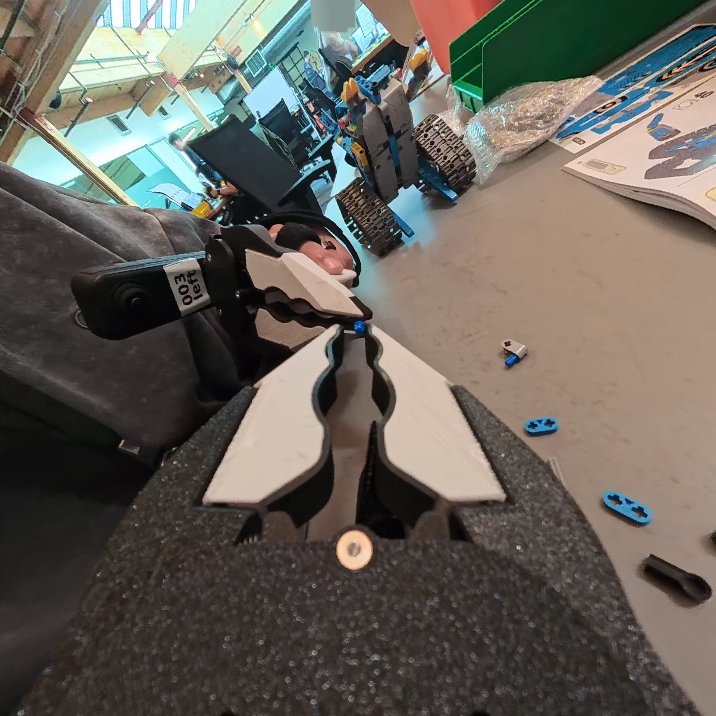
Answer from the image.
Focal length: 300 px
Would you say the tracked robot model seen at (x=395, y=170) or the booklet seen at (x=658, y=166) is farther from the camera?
Probably the tracked robot model.
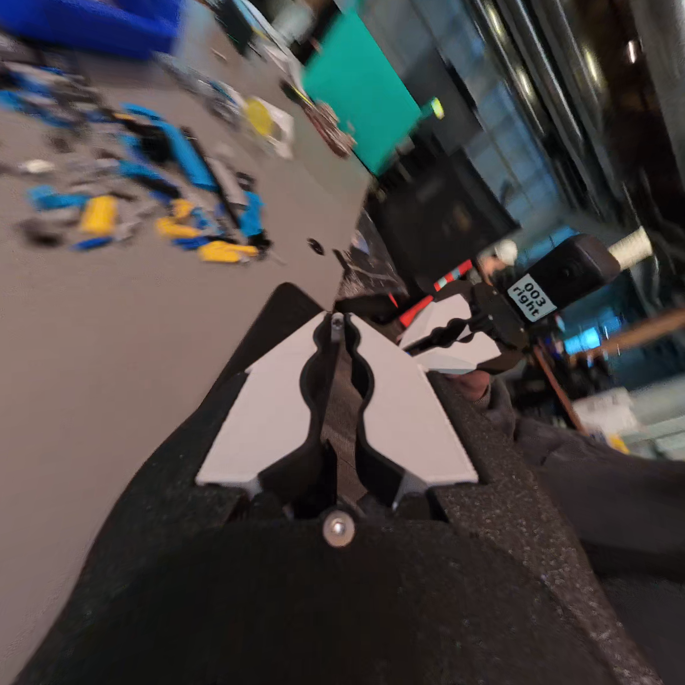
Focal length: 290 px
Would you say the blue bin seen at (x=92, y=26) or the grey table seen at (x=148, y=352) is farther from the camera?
Probably the blue bin.
